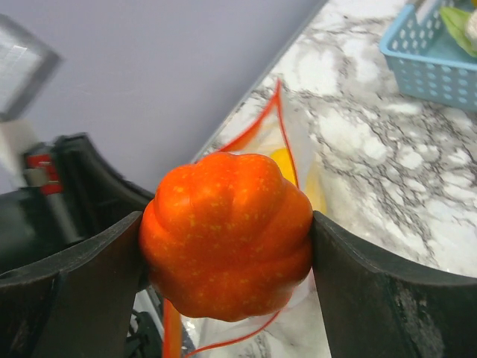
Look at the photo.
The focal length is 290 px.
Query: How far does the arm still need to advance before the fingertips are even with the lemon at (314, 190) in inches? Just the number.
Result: 5.4
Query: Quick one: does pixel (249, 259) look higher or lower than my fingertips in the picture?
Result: lower
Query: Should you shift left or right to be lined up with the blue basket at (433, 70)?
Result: right
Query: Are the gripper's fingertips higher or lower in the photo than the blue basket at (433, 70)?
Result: lower
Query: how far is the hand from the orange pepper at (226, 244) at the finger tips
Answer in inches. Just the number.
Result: 1.5
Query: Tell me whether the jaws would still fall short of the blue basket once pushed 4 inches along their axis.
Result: yes
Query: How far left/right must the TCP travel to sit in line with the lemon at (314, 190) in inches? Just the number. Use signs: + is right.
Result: +3.8
